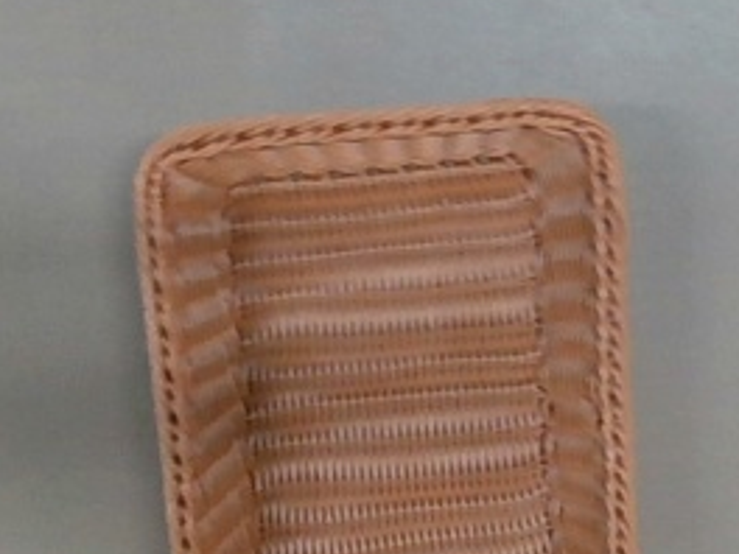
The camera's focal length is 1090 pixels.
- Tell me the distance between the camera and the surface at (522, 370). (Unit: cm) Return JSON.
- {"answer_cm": 60.4}
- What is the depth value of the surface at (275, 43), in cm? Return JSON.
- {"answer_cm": 58.4}
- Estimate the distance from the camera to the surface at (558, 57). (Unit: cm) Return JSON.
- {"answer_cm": 57.9}
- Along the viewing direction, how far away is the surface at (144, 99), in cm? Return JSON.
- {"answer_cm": 59.2}
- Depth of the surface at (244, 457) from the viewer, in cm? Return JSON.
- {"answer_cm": 61.5}
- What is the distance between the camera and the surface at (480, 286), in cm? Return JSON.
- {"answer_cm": 59.7}
